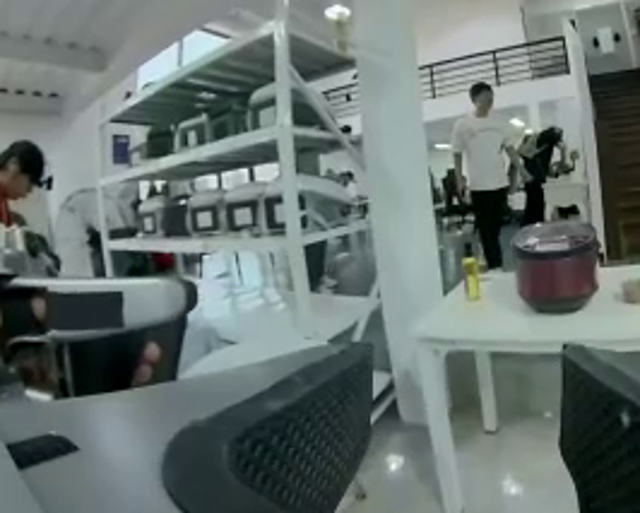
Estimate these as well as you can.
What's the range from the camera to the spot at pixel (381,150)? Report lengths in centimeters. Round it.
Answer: Looks like 158 centimeters.
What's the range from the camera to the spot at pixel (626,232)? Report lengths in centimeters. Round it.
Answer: Looks like 262 centimeters.
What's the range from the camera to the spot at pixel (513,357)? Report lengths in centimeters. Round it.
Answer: Looks like 209 centimeters.
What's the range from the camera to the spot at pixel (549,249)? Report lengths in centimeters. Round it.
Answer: Looks like 80 centimeters.
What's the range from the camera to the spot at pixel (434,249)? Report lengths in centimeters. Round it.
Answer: Looks like 175 centimeters.
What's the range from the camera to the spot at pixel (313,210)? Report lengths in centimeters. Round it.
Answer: Looks like 152 centimeters.
